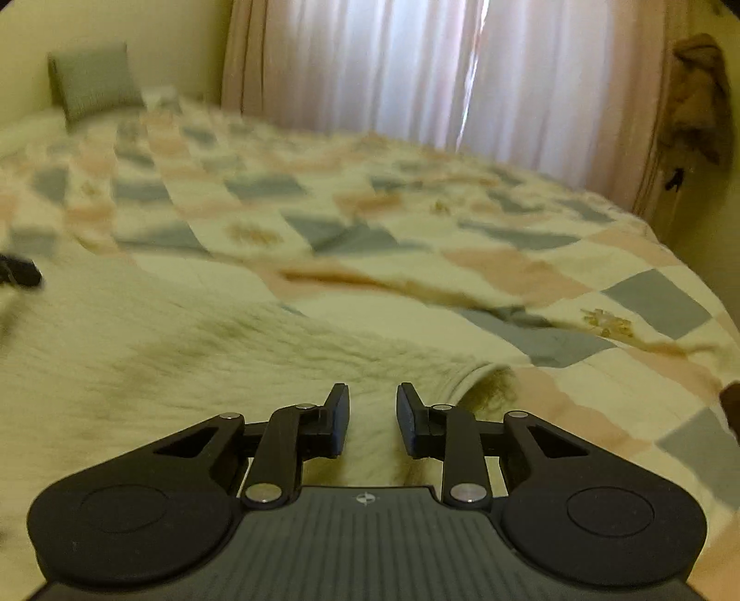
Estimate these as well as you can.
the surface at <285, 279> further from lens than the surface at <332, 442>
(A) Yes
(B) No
A
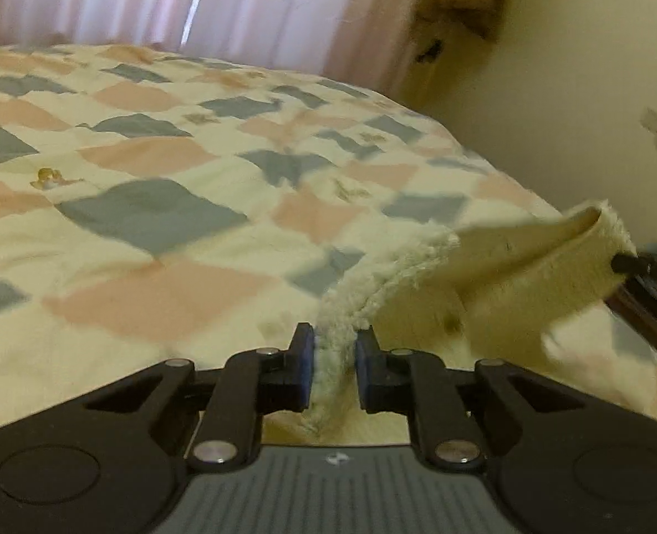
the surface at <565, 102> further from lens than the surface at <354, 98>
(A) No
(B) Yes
B
